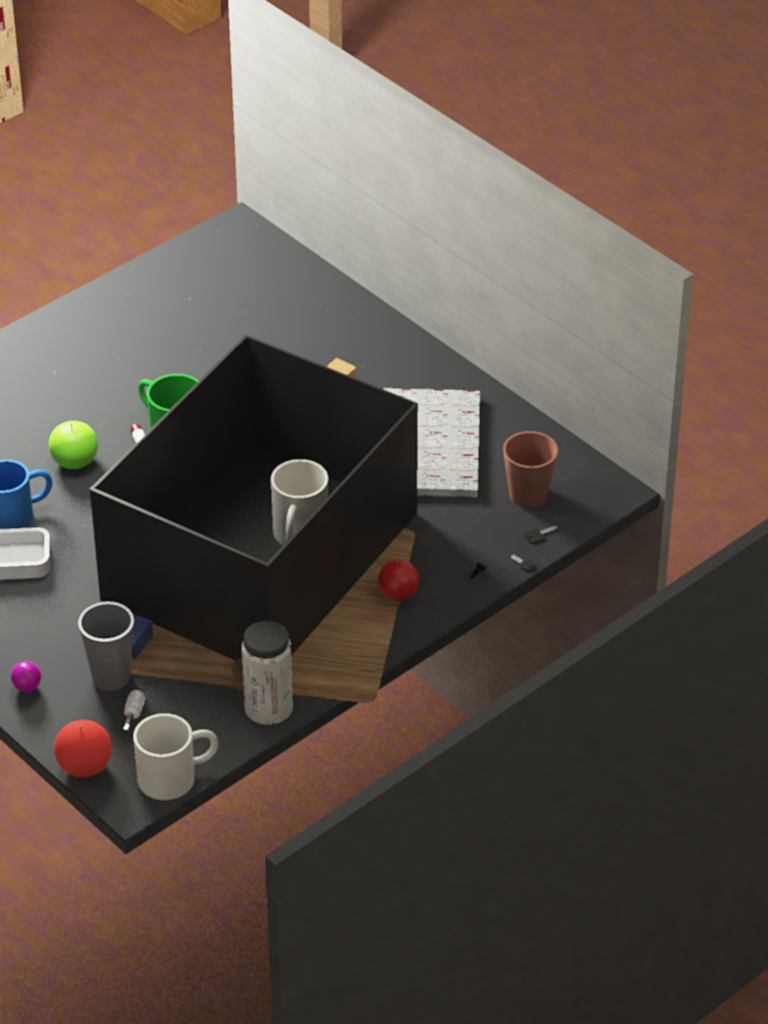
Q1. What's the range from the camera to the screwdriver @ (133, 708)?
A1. 4.13 metres

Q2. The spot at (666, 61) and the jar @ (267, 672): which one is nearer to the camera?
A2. The jar @ (267, 672)

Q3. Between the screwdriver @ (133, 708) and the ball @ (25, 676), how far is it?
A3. 0.16 metres

